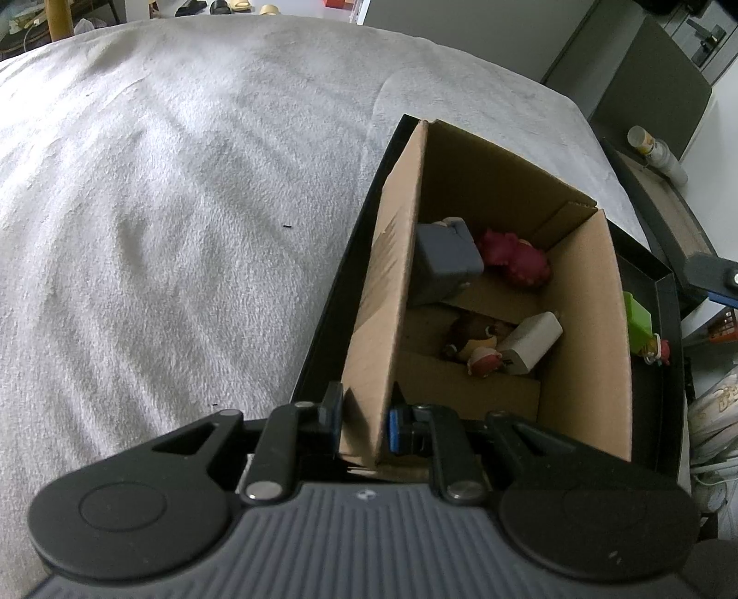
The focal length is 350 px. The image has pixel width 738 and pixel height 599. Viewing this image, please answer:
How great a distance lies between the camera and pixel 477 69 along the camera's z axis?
0.413 meters

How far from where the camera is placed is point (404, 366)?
0.192 m

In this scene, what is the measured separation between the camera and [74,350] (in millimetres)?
162

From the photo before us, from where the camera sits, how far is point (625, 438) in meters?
0.124

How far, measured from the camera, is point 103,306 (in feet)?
0.583

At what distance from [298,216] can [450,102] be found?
26.1 centimetres

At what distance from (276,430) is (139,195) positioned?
0.232 metres

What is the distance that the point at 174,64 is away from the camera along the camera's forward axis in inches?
10.90

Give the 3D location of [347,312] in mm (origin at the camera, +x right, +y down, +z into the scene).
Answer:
(-10, 1, 206)

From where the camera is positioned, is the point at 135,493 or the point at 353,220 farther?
the point at 353,220

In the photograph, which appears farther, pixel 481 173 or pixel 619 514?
pixel 481 173

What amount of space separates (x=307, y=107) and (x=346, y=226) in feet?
0.476

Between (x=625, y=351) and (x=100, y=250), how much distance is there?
336 mm

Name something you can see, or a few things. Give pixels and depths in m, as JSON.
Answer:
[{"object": "black tray", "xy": [344, 277], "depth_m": 0.211}, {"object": "grey block", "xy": [445, 258], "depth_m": 0.183}, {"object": "white charger", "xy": [531, 343], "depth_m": 0.188}, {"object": "dark pink toy", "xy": [517, 261], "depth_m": 0.219}, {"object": "pale grey fleecy blanket", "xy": [185, 231], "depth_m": 0.212}]

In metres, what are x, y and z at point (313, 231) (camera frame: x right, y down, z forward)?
(-0.035, -0.055, 0.235)

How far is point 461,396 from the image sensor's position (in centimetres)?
19.1

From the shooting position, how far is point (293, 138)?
26.5 centimetres

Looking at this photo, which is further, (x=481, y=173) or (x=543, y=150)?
(x=543, y=150)
